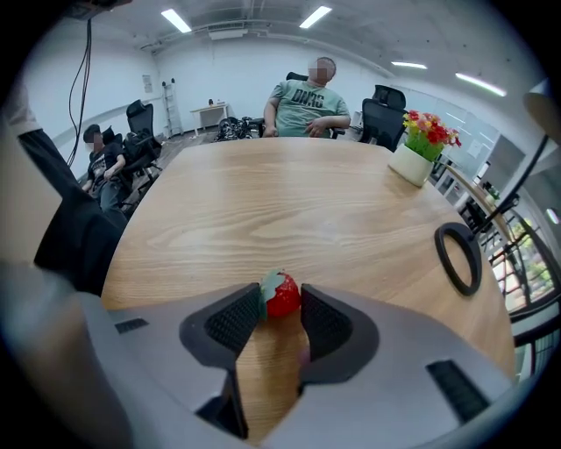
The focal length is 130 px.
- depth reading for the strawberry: 10 centimeters
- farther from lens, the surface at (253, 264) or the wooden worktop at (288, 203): the wooden worktop at (288, 203)
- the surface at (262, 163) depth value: 26 centimeters
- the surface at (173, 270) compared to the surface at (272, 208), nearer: the surface at (173, 270)
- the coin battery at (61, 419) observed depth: not found
